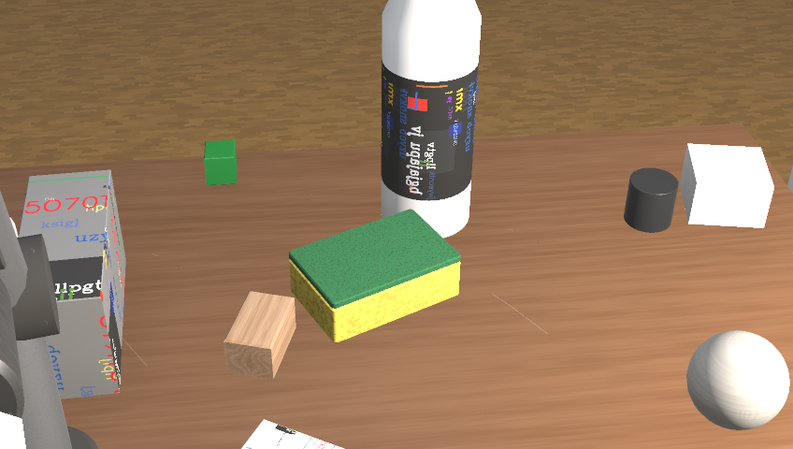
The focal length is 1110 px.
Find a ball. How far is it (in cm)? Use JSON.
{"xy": [738, 380], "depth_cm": 72.0}
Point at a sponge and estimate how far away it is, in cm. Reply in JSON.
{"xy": [374, 274], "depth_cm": 82.7}
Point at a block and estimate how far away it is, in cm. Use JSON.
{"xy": [220, 162], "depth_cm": 97.6}
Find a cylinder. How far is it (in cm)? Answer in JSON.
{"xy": [650, 199], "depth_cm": 92.1}
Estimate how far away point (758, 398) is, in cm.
71.9
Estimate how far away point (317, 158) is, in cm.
102.7
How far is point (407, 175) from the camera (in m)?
0.895
